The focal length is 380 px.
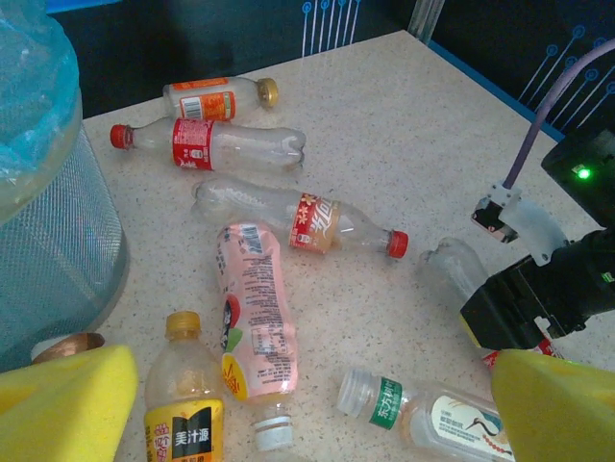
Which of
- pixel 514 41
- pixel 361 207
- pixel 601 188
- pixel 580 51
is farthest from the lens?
pixel 514 41

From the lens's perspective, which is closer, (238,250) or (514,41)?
(238,250)

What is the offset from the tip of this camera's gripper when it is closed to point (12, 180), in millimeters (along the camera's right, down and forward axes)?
(-157, -61, 102)

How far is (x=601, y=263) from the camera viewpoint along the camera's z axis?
25.1 cm

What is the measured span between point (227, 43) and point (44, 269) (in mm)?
447

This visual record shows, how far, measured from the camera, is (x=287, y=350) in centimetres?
31.6

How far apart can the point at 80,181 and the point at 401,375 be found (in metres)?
0.33

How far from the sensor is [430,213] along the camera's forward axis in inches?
19.49

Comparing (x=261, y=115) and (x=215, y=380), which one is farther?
(x=261, y=115)

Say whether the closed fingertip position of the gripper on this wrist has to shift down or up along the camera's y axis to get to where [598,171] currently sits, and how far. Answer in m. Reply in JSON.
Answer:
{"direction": "up", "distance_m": 0.071}

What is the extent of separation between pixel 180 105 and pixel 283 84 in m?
0.20

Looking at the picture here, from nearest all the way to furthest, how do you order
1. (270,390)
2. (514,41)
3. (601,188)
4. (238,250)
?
(601,188) → (270,390) → (238,250) → (514,41)

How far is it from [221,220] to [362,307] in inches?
7.39

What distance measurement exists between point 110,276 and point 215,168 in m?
0.19

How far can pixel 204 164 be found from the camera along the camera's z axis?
1.544 feet

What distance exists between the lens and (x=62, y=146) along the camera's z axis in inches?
9.08

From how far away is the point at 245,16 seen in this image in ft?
1.84

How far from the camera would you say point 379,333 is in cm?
39.3

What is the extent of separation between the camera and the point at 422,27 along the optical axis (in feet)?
2.48

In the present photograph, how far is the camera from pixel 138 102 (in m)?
0.56

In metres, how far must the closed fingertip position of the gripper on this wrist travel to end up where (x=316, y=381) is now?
0.29

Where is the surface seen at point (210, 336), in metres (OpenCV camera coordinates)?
(-0.097, 0.106, 0.375)

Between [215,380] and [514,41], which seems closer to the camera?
[215,380]

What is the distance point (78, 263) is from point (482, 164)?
1.756 feet

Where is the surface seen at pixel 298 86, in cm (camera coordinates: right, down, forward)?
(-1.5, -24.1, 62.5)

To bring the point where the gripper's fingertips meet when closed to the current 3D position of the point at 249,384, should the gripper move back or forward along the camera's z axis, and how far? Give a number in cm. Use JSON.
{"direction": "forward", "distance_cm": 20.3}

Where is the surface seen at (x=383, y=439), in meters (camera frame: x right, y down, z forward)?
(0.069, 0.188, 0.335)
